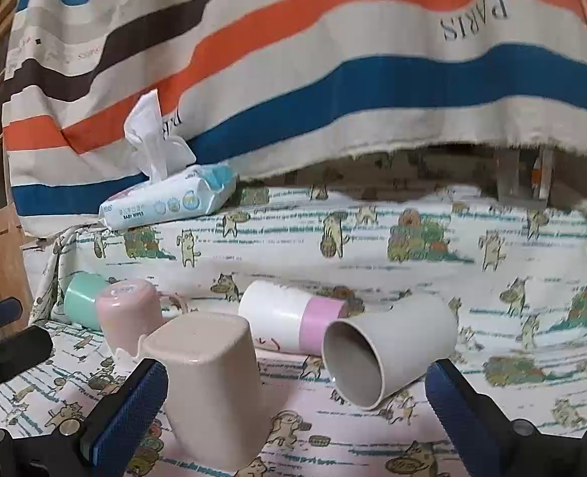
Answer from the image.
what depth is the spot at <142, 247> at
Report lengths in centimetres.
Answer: Approximately 44.7 cm.
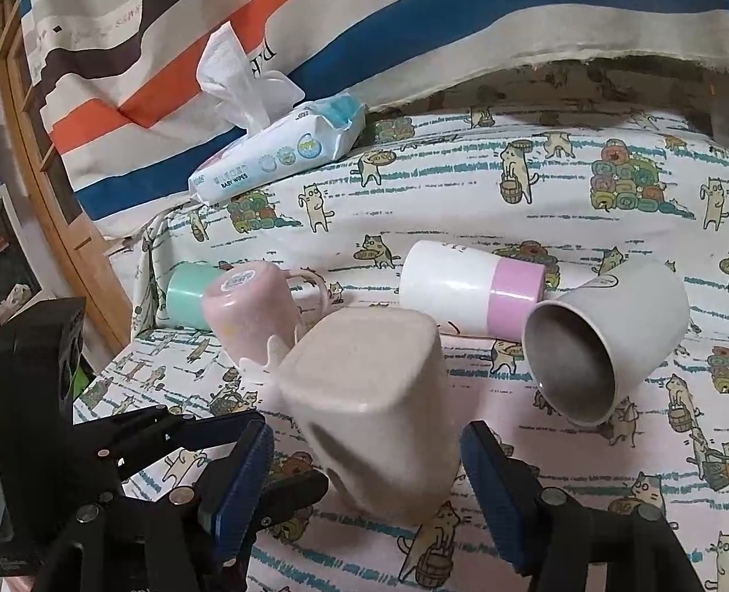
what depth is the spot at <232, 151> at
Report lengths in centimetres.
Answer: Approximately 36.3 cm.
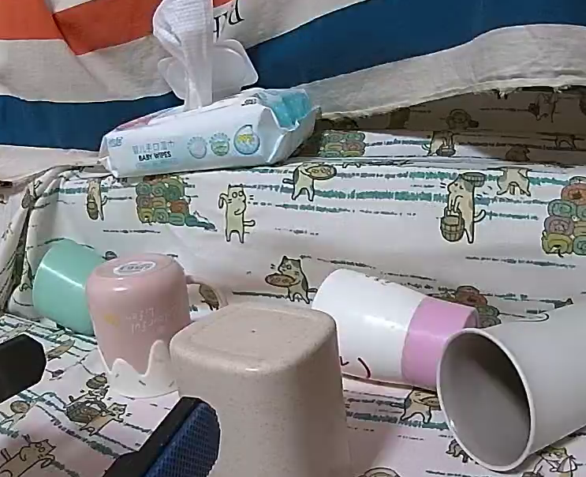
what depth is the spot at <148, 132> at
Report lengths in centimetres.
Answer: Approximately 46.4 cm.
